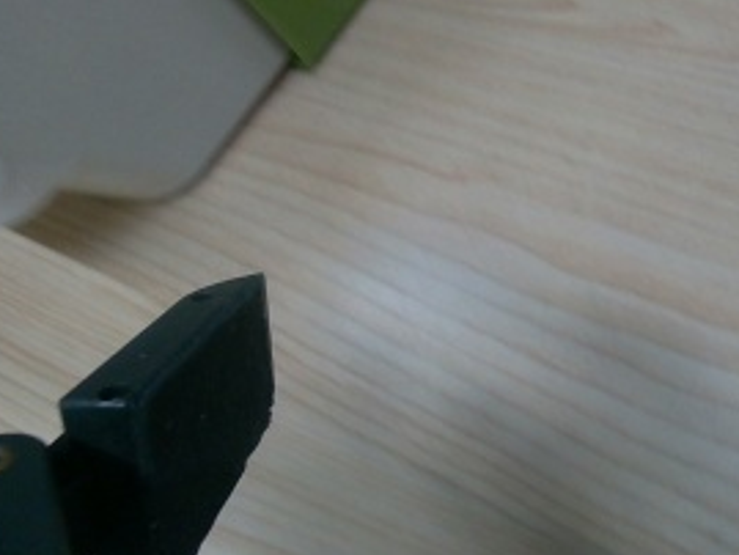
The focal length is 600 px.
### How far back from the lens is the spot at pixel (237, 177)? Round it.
20cm

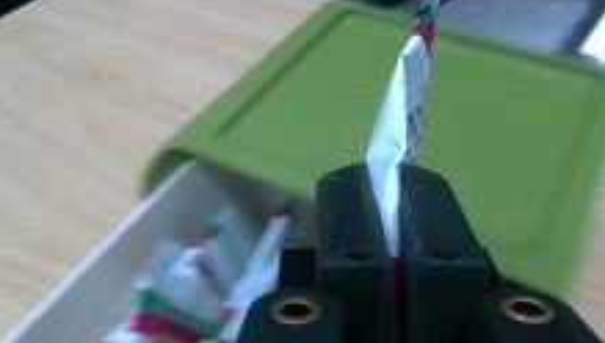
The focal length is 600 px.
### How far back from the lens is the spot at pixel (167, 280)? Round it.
20cm

